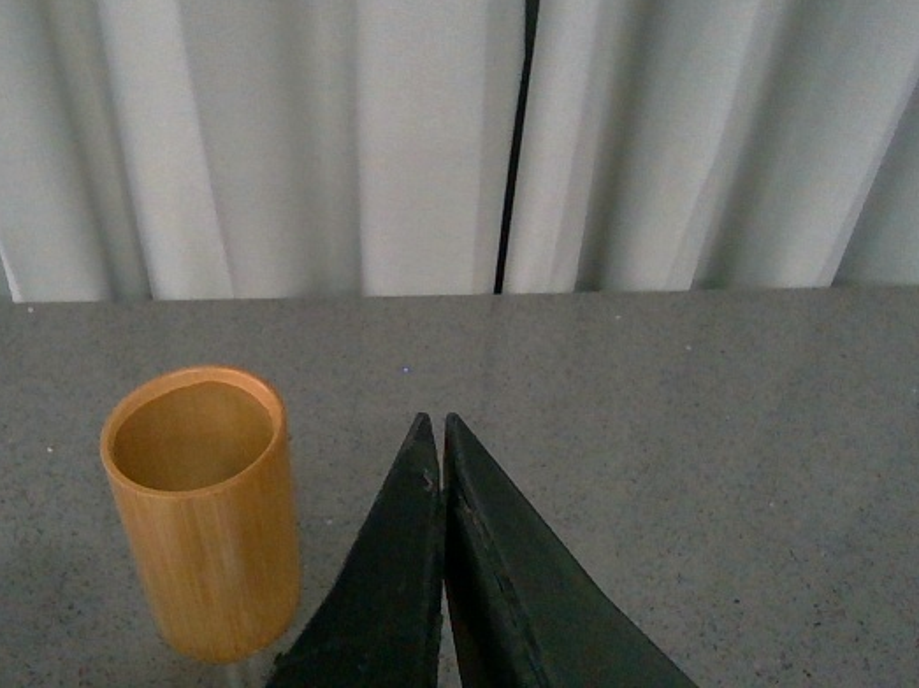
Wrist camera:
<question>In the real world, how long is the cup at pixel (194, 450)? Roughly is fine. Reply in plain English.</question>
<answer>The true length of the cup at pixel (194, 450), not its pixel size, is 6 inches.</answer>
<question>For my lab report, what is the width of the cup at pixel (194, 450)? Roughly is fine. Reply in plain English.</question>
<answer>Side to side, the width of the cup at pixel (194, 450) is about 3 inches.</answer>
